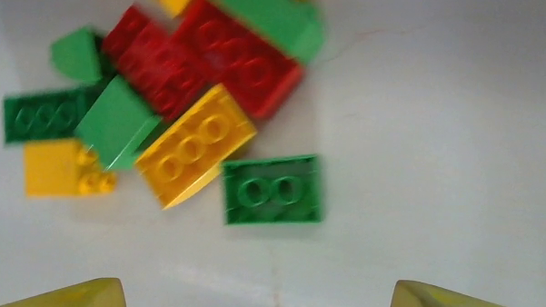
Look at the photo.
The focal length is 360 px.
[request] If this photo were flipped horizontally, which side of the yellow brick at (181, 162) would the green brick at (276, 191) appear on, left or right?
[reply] left
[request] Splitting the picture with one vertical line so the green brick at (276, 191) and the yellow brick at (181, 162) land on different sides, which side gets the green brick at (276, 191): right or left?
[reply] right
